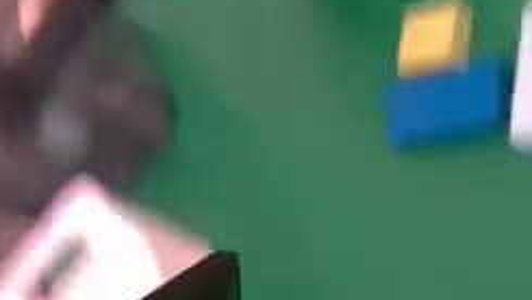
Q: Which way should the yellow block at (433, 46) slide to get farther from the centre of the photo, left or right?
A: right
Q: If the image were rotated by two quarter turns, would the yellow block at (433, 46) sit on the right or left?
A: left
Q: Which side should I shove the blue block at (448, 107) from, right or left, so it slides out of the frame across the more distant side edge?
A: right
